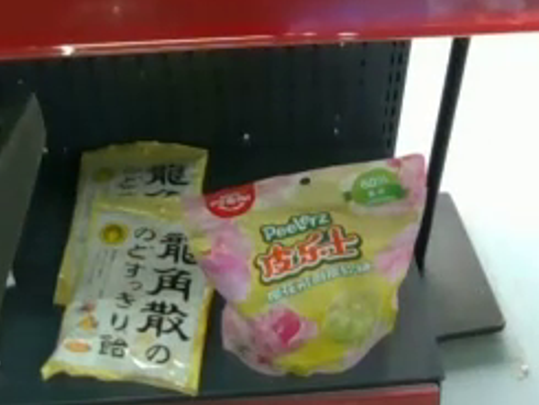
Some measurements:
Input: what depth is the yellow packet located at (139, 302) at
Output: 0.645 m
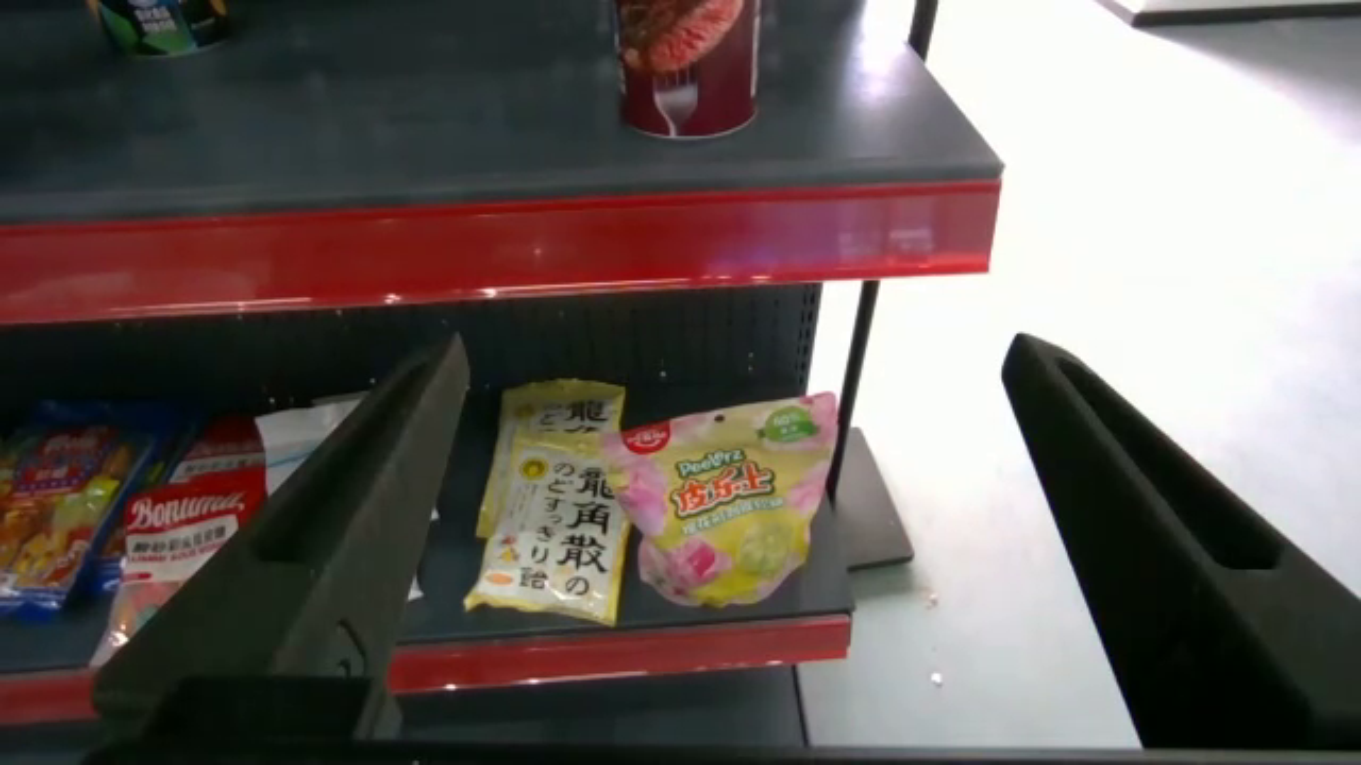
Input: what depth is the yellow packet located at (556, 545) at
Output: 0.636 m
